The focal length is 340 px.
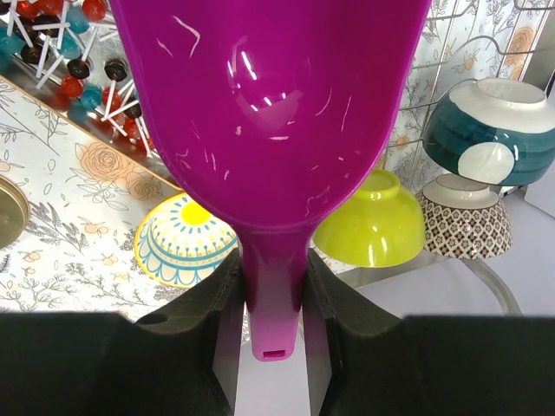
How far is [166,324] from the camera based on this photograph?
6.9 cm

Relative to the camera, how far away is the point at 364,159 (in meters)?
0.088

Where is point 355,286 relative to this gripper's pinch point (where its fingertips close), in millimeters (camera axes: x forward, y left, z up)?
(424, -131, -106)

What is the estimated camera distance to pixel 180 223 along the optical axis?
35.5 centimetres

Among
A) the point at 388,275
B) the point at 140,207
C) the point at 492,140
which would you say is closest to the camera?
the point at 492,140

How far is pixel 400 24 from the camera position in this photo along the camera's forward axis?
70 mm

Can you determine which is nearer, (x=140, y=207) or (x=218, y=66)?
(x=218, y=66)

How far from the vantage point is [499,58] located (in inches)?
14.88

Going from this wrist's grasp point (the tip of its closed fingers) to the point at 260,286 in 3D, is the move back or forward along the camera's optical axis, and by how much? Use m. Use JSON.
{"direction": "back", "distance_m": 0.033}

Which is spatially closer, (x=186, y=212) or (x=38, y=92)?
(x=38, y=92)

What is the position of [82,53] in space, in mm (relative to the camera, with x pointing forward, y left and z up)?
(239, 138, 113)

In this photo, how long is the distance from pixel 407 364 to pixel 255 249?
0.222 feet

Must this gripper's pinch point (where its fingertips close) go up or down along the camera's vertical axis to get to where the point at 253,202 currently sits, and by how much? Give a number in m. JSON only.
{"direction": "up", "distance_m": 0.022}

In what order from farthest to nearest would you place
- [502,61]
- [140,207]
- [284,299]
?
[502,61] → [140,207] → [284,299]

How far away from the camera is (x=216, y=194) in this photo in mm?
91

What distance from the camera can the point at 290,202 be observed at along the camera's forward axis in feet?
0.306

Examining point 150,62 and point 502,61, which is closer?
point 150,62

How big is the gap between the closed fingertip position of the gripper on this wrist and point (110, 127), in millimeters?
184

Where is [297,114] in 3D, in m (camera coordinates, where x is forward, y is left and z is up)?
(0.085, -0.005, 0.024)

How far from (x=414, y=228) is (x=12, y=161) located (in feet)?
1.118

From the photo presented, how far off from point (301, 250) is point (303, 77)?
5.1 cm

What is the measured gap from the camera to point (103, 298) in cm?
39.1

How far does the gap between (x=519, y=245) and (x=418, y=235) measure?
347 mm

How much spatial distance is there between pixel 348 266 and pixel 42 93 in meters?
0.435

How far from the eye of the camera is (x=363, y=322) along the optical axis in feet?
0.234

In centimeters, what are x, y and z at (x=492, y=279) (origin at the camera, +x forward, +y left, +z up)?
(43.0, -27.3, -8.6)

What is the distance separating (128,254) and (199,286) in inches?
11.88
